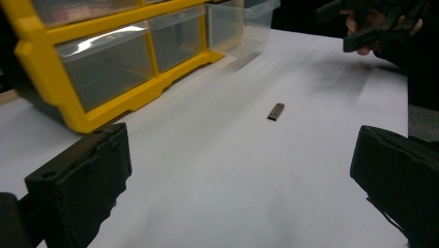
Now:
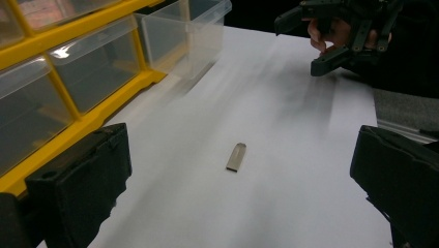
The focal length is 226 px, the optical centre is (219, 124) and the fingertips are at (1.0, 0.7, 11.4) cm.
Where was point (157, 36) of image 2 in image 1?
[219, 22]
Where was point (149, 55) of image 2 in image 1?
[210, 38]
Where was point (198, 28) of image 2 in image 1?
[252, 15]
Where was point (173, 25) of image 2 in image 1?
[233, 11]
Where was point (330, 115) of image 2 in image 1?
[361, 92]
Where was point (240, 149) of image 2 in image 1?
[280, 107]
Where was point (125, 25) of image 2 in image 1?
[197, 10]
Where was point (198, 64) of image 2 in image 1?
[247, 50]
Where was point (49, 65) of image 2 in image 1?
[148, 28]
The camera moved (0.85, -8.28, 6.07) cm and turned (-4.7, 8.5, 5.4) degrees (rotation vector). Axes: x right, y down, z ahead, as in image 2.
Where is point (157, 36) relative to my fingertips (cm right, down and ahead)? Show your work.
In image 1: (219, 22)
Lens distortion: small
Without the rotation = (219, 22) rotated by (4.7, -8.5, -5.4) degrees = (173, -1)
Parallax in y = -1 - 36 = -37 px
Pixels from centre = -1 - 124 = -125 px
Depth = (focal length · move down - pixels from centre · move ahead) / parallax = (226 · (-8.28) - (-125) · 6.07) / (-37) = (-1871.28 - (-758.75)) / (-37) = -1112.53 / (-37) = 30.1 cm
Right of the camera = (x - centre x) · depth / focal length = (157 - 219) · 30.1 / 226 = -8.3 cm
Down from the camera = (y - centre y) · depth / focal length = (36 - 124) · 30.1 / 226 = -11.7 cm
Offset = (right, down, depth) - fingertips = (-8.3, -11.7, 30.1) - (1.0, 0.7, 11.4) = (-9.3, -12.4, 18.7) cm
Is that point where the fingertips would close? no
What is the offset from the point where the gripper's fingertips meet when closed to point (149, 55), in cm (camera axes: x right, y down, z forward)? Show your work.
In image 1: (210, 38)
Lens distortion: small
Without the rotation = (210, 38) rotated by (4.7, -8.5, -5.4) degrees = (166, 17)
Parallax in y = 17 - 55 = -38 px
Pixels from centre = 17 - 124 = -107 px
Depth = (focal length · move down - pixels from centre · move ahead) / parallax = (226 · (-8.28) - (-107) · 6.07) / (-38) = (-1871.28 - (-649.49)) / (-38) = -1221.79 / (-38) = 32.2 cm
Right of the camera = (x - centre x) · depth / focal length = (149 - 219) · 32.2 / 226 = -10.0 cm
Down from the camera = (y - centre y) · depth / focal length = (55 - 124) · 32.2 / 226 = -9.8 cm
Offset = (right, down, depth) - fingertips = (-10.0, -9.8, 32.2) - (1.0, 0.7, 11.4) = (-11.0, -10.5, 20.8) cm
Is that point where the fingertips would close? no
